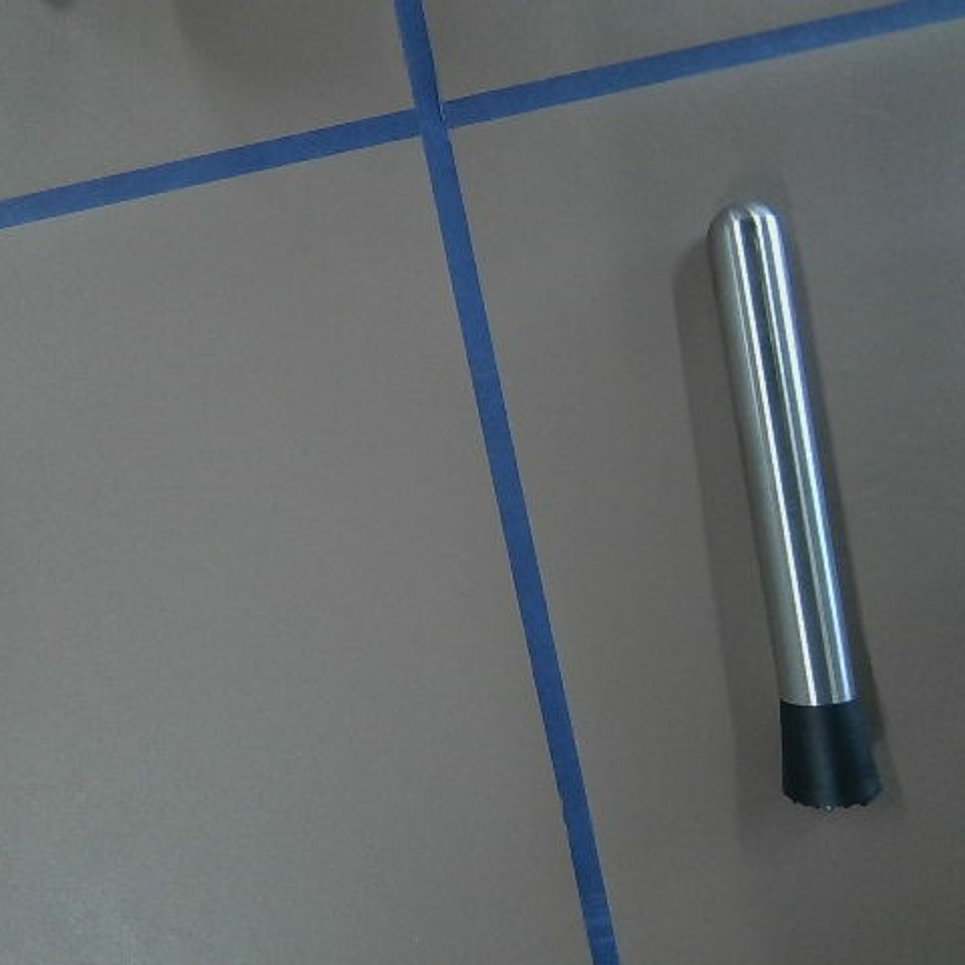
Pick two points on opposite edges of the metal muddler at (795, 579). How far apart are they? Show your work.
Actual size ≈ 21.0 cm
Opposite edges: (732, 208), (834, 804)
Size in the image = √((834 - 732)² + (804 - 208)²) = 605 px
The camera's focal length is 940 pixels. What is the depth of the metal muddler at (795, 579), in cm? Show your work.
Depth = focal length × actual size / size in the image = 940 × 21.0 / 605 = 32.6 cm
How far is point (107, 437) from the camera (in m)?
0.34
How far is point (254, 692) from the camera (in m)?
0.35
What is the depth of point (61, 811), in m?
0.35
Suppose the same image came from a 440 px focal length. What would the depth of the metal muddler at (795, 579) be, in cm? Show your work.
Depth = focal length × actual size / size in the image = 440 × 21.0 / 605 = 15.3 cm
